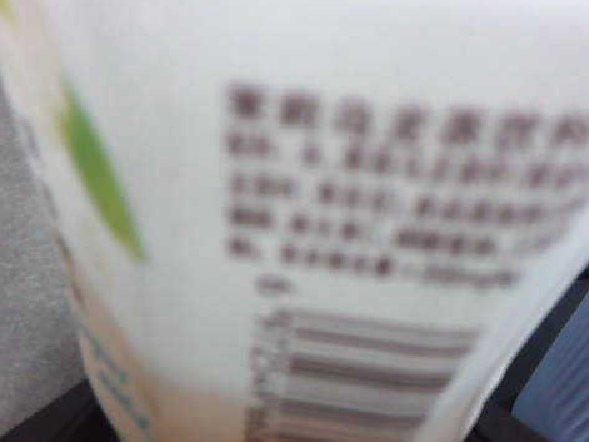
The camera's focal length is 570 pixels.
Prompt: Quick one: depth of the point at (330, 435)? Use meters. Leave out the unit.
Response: 0.066

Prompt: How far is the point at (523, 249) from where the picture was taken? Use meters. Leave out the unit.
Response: 0.051

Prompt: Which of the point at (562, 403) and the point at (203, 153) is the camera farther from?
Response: point at (562, 403)

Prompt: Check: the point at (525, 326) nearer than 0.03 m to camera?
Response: No.

